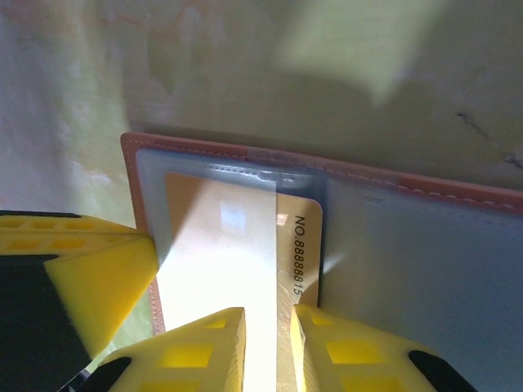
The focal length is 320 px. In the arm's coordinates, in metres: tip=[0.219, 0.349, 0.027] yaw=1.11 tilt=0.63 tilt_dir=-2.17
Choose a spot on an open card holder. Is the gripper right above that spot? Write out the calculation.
Open card holder: pixel (409, 246)
Where the gripper would land: (286, 304)
Gap right in the picture ≈ 0.031 m
Gap up in the picture ≈ 0.029 m
Picture right, in the arm's axes = (cos(yaw), sin(yaw)) = (cos(1.11), sin(1.11)) = (0.445, 0.896)
Picture up, in the arm's axes = (-sin(yaw), cos(yaw)) = (-0.896, 0.445)
Move = gap right × picture right + gap up × picture up = 0.031 × (0.445, 0.896) + 0.029 × (-0.896, 0.445) = (-0.012, 0.041) m
Target = tip + move = (0.219, 0.349) + (-0.012, 0.041) = (0.207, 0.390) m
Distance to move = √((-0.012)² + 0.041²) = 0.043 m
Lined up (within 0.02 m)? 0.043 ≥ 0.02, so no
